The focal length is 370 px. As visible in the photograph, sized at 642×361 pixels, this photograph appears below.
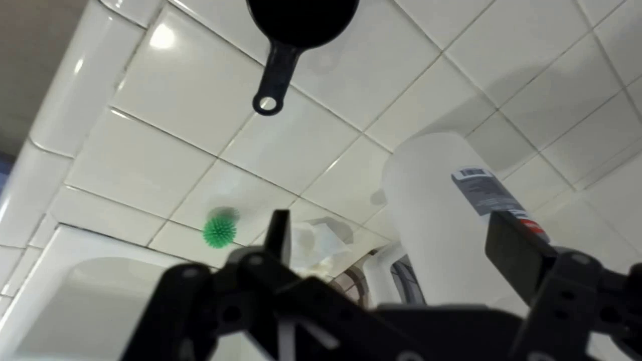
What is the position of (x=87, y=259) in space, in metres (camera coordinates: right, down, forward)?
(-0.287, 0.096, 0.448)

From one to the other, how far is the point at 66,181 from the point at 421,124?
376 millimetres

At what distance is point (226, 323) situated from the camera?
114 mm

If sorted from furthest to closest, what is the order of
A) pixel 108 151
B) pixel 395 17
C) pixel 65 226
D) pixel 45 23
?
pixel 45 23, pixel 65 226, pixel 108 151, pixel 395 17

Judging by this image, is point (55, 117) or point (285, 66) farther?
point (55, 117)

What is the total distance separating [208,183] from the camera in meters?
0.408

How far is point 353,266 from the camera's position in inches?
21.61

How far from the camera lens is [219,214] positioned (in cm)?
44.1

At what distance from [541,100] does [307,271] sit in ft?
1.136

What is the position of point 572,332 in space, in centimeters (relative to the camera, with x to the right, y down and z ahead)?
(5.4, 3.3, 8.0)

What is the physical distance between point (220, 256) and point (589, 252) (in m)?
0.514

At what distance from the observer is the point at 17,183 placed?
1.188ft

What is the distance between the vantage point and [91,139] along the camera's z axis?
34.6 cm

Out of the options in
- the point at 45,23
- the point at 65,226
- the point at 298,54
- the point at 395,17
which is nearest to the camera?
the point at 298,54

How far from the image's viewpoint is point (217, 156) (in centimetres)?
38.7

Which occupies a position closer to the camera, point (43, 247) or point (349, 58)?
point (349, 58)

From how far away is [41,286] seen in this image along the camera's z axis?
464 millimetres

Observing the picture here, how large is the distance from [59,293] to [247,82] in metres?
0.397

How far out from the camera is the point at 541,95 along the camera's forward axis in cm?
41.4

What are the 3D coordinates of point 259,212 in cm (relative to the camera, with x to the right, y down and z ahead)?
(-7.7, 3.9, 45.3)

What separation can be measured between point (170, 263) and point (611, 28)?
0.568m

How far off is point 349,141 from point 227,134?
130mm

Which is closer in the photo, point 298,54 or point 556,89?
point 298,54
